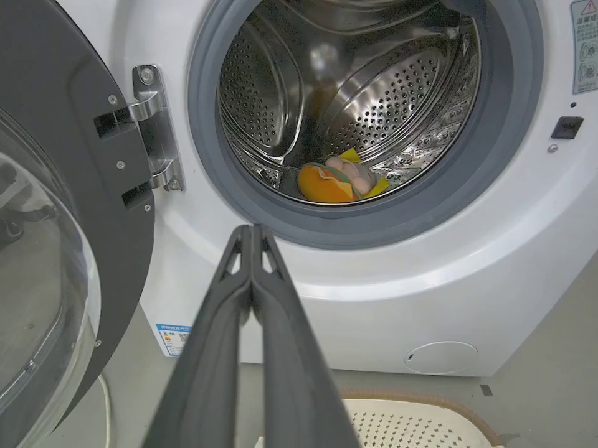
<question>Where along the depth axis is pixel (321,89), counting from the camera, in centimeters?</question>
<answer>64.6 cm, roughly.</answer>
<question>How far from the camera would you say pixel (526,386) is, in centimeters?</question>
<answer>Pixel (526,386) sits about 60.4 cm away.</answer>
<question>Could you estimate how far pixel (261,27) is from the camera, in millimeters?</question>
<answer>Somewhere near 577 mm.</answer>
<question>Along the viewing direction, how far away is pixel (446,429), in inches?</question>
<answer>It's about 17.3 in away.</answer>
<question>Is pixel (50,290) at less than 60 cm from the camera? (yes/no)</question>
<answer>yes</answer>
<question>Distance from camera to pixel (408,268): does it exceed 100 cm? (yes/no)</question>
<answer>no</answer>
